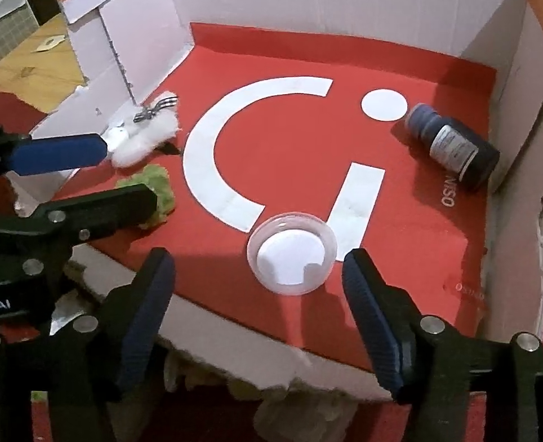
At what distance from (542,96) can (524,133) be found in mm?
26

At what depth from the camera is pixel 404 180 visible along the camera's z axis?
0.186 meters

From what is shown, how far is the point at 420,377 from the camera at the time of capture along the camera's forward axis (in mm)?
69

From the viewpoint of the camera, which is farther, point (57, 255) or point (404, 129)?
point (404, 129)

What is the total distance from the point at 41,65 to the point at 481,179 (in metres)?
0.494

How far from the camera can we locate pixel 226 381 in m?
0.136

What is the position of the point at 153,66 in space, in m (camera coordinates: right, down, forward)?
(-0.099, -0.128, 0.259)

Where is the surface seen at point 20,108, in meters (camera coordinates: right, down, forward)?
(-0.271, -0.110, 0.288)

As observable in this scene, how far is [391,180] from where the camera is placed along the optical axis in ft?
0.617

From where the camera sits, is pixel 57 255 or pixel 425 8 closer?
pixel 57 255

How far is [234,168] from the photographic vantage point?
20.7cm

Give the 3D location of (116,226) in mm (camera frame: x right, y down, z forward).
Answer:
(-63, 4, 133)

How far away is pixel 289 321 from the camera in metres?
0.150

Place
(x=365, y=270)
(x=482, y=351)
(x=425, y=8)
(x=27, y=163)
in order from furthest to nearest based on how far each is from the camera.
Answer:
(x=425, y=8), (x=27, y=163), (x=365, y=270), (x=482, y=351)

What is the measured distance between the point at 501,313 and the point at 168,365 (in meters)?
0.139

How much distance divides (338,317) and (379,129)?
125 mm

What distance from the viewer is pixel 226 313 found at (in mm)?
156

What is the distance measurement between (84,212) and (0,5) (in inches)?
42.86

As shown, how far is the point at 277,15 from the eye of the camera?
0.233 m

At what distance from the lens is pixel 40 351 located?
65 mm

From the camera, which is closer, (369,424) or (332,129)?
(369,424)

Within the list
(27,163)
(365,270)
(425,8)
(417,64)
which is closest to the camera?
(365,270)

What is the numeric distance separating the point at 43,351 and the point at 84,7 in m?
0.214
